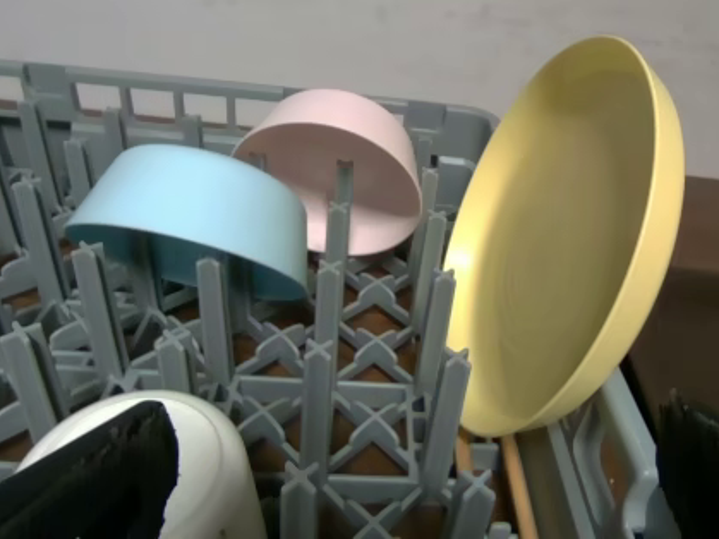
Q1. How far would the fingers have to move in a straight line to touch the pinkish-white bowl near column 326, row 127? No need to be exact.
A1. approximately 232 mm

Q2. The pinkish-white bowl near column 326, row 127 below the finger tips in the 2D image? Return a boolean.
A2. false

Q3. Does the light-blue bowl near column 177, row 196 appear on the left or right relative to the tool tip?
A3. left

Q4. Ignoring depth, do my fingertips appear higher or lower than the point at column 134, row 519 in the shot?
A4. higher

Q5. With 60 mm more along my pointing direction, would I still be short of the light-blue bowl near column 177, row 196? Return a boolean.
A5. true

